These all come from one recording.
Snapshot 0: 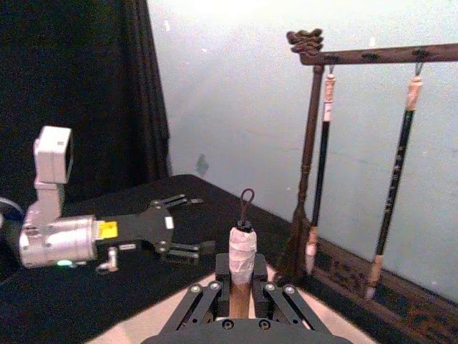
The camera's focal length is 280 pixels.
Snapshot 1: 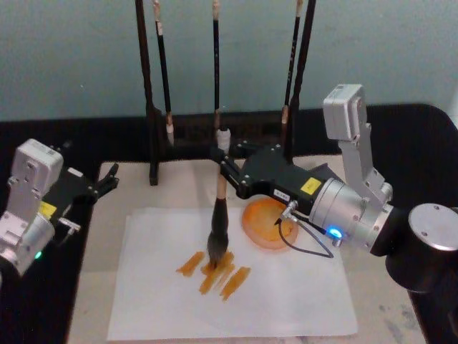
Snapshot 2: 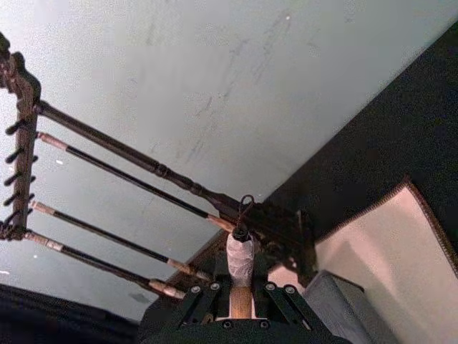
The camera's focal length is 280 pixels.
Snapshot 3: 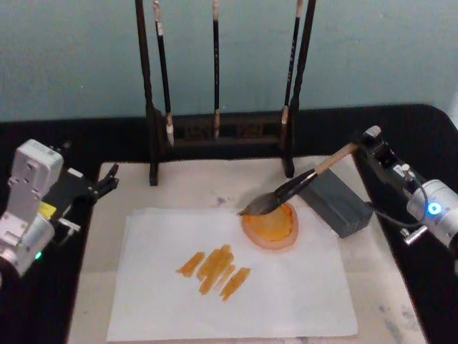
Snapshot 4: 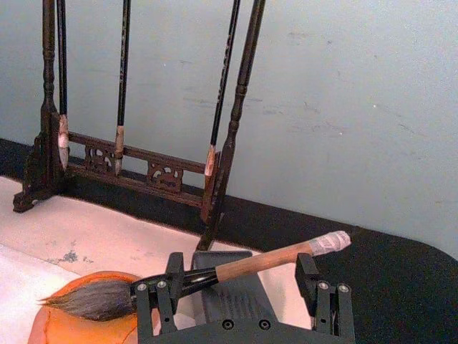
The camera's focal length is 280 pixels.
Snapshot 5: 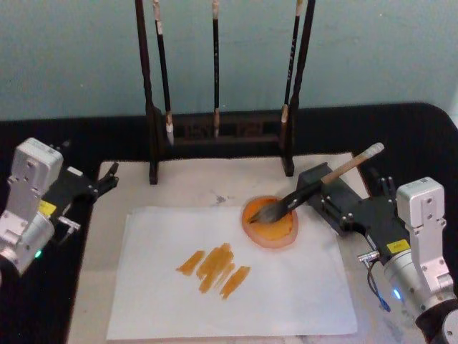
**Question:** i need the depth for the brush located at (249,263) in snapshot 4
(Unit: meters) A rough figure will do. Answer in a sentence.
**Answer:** Seen from the camera, the brush located at (249,263) in snapshot 4 lies at a depth of 0.23 metres.

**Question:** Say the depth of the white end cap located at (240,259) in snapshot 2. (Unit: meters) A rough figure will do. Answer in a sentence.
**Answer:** The camera depth at the white end cap located at (240,259) in snapshot 2 is 0.15 metres.

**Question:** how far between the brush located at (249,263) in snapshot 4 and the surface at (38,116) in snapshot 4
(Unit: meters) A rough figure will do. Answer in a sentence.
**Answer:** The Euclidean distance from the brush located at (249,263) in snapshot 4 to the surface at (38,116) in snapshot 4 measures 0.56 metres.

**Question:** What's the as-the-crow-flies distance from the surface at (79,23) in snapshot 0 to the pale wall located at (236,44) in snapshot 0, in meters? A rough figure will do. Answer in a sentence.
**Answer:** The surface at (79,23) in snapshot 0 and the pale wall located at (236,44) in snapshot 0 sit about 0.48 metres from each other.

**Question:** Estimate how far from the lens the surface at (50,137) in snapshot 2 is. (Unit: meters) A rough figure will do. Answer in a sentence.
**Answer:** The surface at (50,137) in snapshot 2 is at a depth of 0.26 metres.

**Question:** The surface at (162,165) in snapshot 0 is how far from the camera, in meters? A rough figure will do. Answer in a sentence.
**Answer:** The depth of the surface at (162,165) in snapshot 0 is 1.01 metres.

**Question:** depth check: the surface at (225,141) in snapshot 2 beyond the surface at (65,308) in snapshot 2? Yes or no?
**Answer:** no

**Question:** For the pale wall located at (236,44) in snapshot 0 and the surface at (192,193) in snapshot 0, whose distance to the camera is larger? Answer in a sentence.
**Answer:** From the camera's viewpoint, the farther of the pale wall located at (236,44) in snapshot 0 and the surface at (192,193) in snapshot 0 is the surface at (192,193) in snapshot 0.

